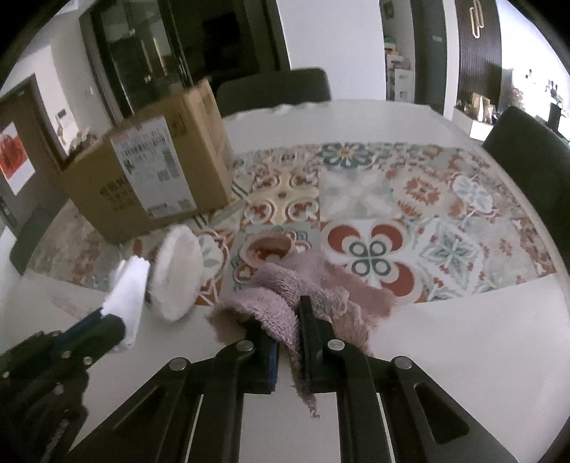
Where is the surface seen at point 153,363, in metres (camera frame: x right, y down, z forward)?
(-0.128, 0.111, 0.157)

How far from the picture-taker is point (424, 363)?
12.6 centimetres

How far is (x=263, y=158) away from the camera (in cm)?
34.6

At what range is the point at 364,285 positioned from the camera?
0.566ft

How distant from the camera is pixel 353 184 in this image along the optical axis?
0.266 m

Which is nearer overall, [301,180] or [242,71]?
[301,180]

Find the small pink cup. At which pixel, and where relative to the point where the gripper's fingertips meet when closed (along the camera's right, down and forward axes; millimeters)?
(268, 248), offset (-20, -34, 81)

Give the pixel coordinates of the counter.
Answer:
(463, 356)

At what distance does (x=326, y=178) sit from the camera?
0.281 m

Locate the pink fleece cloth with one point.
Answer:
[285,296]

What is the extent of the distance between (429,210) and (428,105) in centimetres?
345.6

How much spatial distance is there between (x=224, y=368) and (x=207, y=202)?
23.3cm

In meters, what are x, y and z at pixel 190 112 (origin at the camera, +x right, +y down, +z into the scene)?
(-0.096, -0.132, 0.172)

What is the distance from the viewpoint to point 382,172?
275 millimetres

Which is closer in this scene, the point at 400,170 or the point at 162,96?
the point at 400,170

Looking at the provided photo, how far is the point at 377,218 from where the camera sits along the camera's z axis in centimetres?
22.3

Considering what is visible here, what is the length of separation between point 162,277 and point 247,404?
121mm

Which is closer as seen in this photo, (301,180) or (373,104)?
(301,180)

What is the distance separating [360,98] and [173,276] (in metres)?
1.499

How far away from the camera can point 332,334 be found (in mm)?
87
